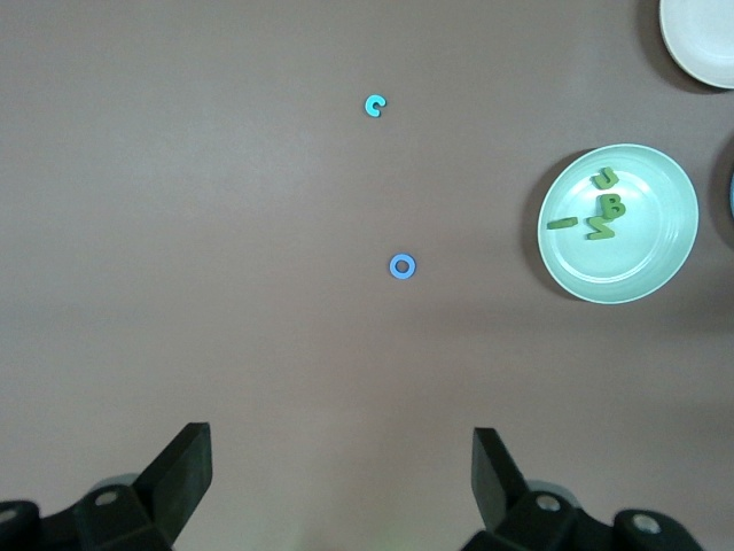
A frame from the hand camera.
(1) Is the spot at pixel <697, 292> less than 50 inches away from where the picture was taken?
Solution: Yes
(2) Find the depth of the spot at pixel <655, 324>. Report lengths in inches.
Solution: ~23.6 inches
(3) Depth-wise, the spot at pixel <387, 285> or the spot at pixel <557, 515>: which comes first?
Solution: The spot at pixel <557, 515>
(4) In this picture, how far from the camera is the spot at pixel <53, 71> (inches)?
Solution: ~21.6 inches
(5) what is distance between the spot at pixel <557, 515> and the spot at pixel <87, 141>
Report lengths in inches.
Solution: ~25.9 inches
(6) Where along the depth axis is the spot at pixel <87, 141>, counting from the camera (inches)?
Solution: ~22.2 inches
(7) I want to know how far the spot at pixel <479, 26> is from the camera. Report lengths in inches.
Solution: ~20.9 inches
